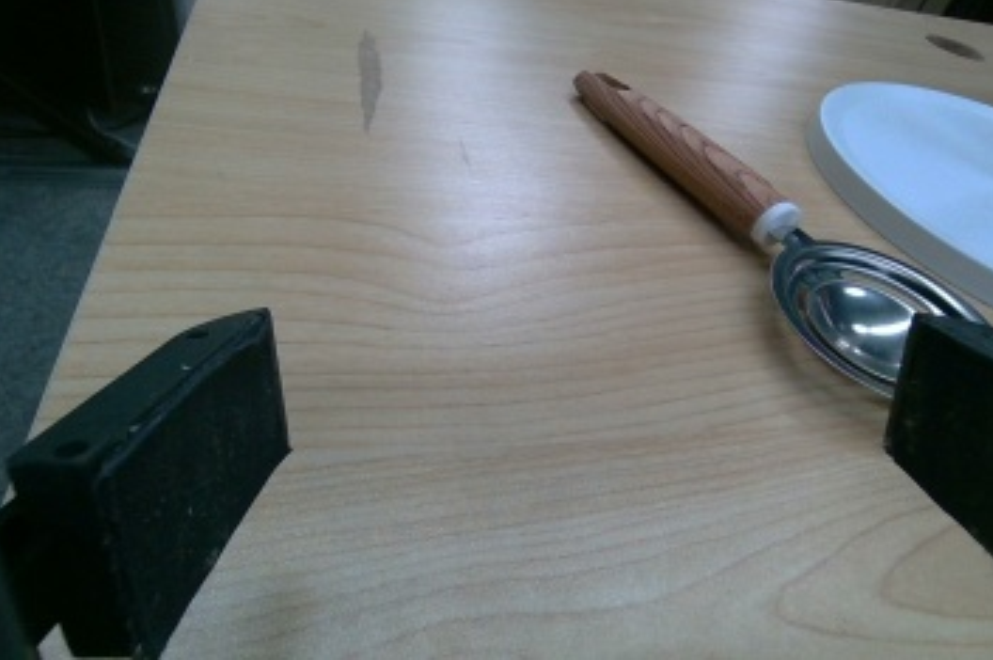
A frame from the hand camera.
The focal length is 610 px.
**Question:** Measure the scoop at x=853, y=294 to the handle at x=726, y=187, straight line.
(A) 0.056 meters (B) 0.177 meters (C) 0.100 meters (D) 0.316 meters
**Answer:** A

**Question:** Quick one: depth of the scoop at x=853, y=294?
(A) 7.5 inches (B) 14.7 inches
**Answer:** A

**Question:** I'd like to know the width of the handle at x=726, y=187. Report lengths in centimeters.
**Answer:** 2.0 centimeters.

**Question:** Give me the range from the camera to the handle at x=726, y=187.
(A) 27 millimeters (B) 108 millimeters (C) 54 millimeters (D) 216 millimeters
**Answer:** D

